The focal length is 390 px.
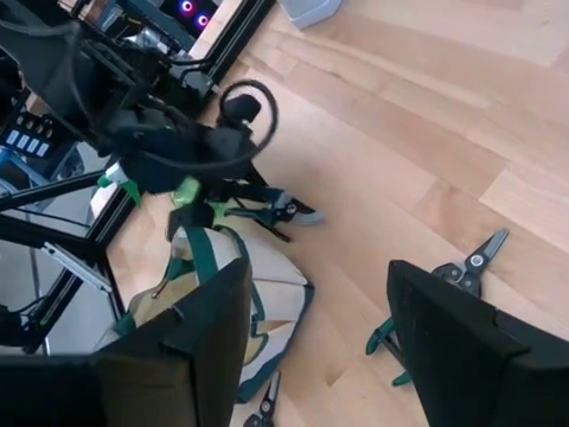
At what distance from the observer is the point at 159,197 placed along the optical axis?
72.4 cm

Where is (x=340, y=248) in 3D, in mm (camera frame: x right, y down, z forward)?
(64, 39, 434)

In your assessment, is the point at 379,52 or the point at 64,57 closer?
the point at 64,57

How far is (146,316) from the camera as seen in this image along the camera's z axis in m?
0.408

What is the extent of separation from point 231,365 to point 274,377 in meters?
0.379

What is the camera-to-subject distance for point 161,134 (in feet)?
1.139

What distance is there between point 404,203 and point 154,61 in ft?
1.595

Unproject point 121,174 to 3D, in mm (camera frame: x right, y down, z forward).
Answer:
(-212, -50, 501)

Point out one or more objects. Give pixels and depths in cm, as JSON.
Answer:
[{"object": "shears", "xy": [280, 211], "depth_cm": 48.1}]

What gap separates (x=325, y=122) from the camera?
516 mm

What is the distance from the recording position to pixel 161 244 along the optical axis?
0.664 m

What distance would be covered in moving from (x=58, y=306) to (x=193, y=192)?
0.588 meters

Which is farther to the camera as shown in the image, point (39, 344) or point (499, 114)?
point (39, 344)

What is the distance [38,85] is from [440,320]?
0.401 metres

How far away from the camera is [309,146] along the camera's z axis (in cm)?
51.9

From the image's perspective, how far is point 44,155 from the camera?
189.9 centimetres

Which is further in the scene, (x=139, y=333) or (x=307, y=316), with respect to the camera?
(x=307, y=316)

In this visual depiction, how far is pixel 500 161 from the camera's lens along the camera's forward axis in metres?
0.355
